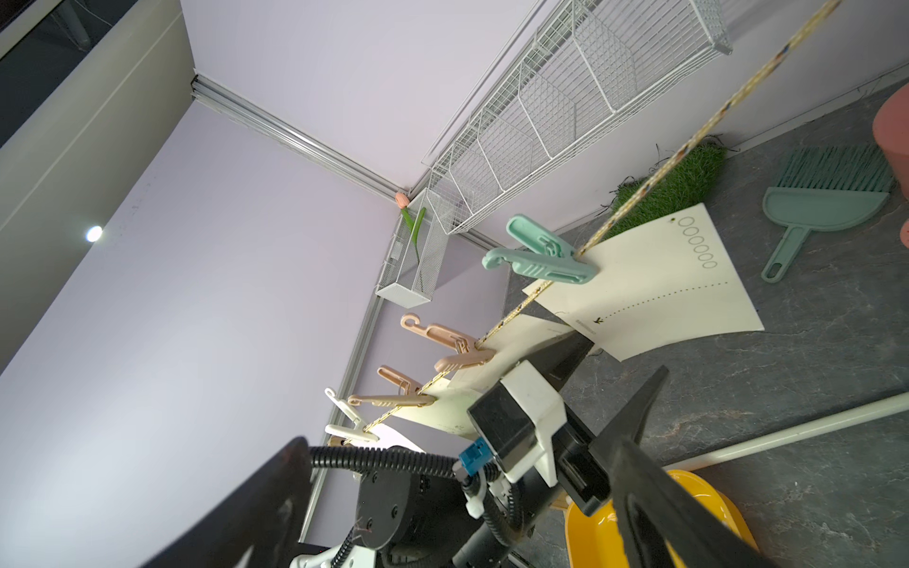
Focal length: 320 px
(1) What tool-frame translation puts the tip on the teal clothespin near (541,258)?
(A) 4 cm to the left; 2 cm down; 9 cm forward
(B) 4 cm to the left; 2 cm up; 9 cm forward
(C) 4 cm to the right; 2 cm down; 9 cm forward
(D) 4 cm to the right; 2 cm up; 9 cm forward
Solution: (D)
